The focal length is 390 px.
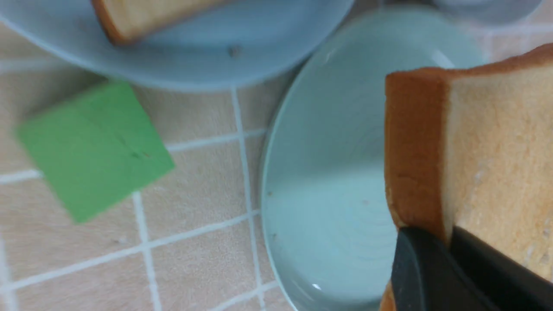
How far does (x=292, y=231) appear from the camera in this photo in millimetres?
206

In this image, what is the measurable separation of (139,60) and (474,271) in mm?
135

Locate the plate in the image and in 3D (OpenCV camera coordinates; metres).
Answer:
(328,172), at (0.027, 0.007, 0.219)

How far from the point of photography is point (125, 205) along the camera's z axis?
0.538 ft

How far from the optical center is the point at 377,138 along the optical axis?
239 millimetres

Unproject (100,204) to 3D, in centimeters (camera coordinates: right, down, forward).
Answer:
(-5.8, 1.5, 12.8)

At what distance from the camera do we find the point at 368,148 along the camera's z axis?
236mm

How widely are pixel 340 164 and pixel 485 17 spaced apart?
0.539 feet

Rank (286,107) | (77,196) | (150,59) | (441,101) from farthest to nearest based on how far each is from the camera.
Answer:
(286,107) > (150,59) > (77,196) > (441,101)

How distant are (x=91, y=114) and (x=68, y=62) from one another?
0.127ft

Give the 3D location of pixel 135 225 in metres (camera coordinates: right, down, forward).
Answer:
(-0.061, 0.028, 0.167)

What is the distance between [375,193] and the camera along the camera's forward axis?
242 millimetres

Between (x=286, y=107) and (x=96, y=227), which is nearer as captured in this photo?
(x=96, y=227)

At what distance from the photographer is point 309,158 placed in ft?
0.69

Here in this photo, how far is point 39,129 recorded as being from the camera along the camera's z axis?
120 mm

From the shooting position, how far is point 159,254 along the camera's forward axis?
0.17 m

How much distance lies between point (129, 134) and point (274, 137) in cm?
7.6

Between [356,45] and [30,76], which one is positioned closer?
[30,76]
